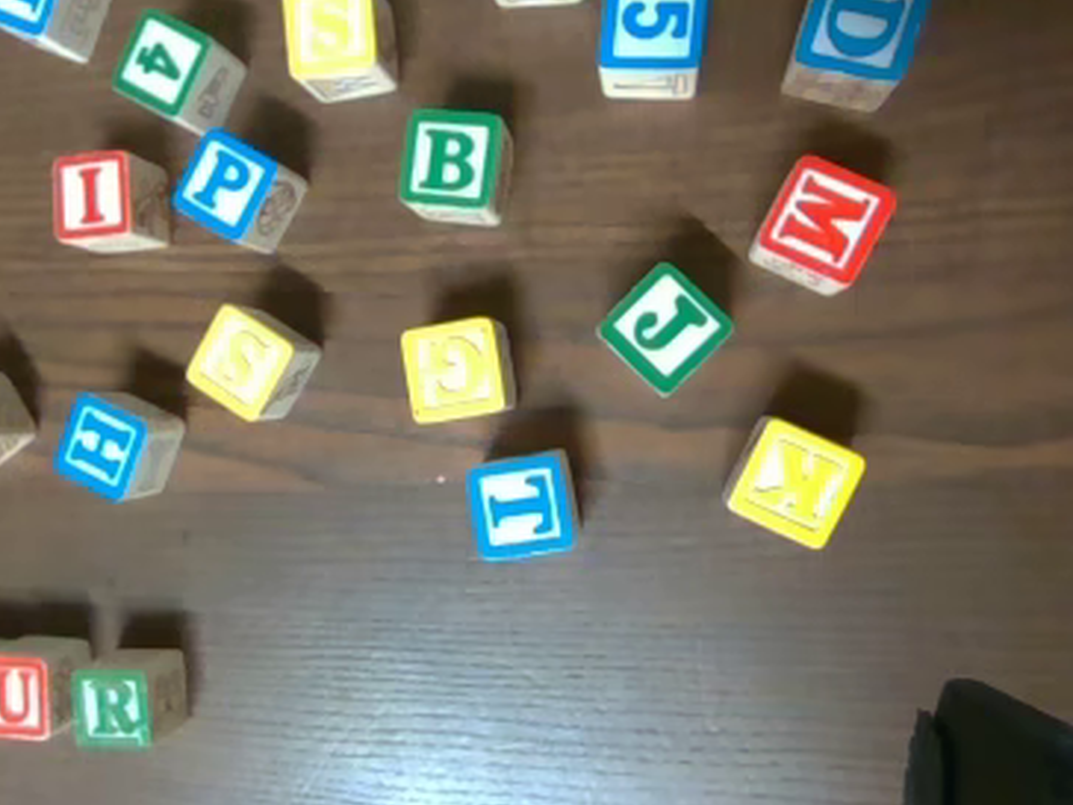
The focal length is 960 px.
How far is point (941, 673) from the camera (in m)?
0.300
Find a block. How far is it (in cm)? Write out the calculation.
Position in the image: (835, 207)
Endpoints: (796, 281), (850, 172)
Span in pixels = sqrt((850 - 796)^2 + (281 - 172)^2) = 122 px
Real span ≈ 3.3 cm
Depth = focal length * real span / span in pixels = 960 * 3.3 / 122 = 26.0 cm
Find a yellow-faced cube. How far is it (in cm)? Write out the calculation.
Position in the image: (461, 384)
Endpoints: (409, 378), (508, 362)
Span in pixels = sqrt((508 - 409)^2 + (378 - 362)^2) = 100 px
Real span ≈ 3.2 cm
Depth = focal length * real span / span in pixels = 960 * 3.2 / 100 = 30.7 cm
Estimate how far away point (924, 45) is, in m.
0.294
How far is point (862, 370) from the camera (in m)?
0.302
